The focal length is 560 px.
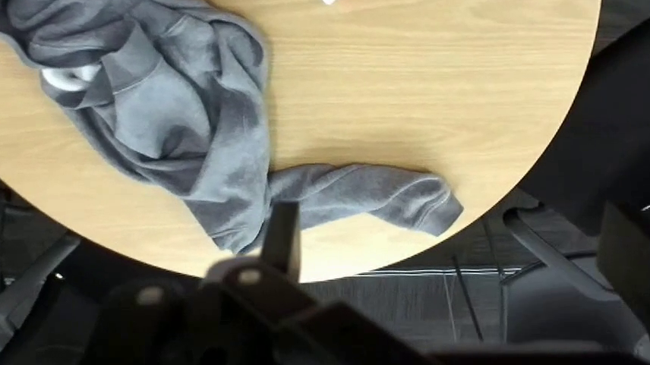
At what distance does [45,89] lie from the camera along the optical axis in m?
0.72

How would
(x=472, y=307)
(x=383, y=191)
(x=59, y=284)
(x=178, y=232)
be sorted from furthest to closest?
1. (x=472, y=307)
2. (x=59, y=284)
3. (x=178, y=232)
4. (x=383, y=191)

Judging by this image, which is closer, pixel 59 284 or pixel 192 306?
pixel 192 306

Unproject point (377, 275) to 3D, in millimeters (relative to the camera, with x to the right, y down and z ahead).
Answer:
(184, 327, 1969)

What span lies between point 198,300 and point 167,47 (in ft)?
1.99

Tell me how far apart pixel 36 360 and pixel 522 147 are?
1142 millimetres

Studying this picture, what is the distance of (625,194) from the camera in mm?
1241

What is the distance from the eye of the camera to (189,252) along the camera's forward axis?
3.250 feet

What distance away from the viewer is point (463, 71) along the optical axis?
0.75m

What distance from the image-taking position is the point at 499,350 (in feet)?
0.31

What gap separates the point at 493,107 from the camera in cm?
78.4

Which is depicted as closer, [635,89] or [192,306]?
[192,306]

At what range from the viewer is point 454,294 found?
201.5 centimetres

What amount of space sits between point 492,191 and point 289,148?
13.02 inches

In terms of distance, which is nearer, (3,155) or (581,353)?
(581,353)

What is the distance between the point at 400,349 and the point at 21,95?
84.8cm

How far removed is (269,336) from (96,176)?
861 mm

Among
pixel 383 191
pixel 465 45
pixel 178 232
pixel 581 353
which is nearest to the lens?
pixel 581 353

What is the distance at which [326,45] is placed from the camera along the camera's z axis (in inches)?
28.80

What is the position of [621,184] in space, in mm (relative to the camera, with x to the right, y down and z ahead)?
(665, 5, 1229)

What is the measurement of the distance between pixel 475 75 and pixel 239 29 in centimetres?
32.3

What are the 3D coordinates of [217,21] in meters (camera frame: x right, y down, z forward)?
(-0.130, -0.196, 0.676)

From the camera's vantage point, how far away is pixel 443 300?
80.13 inches
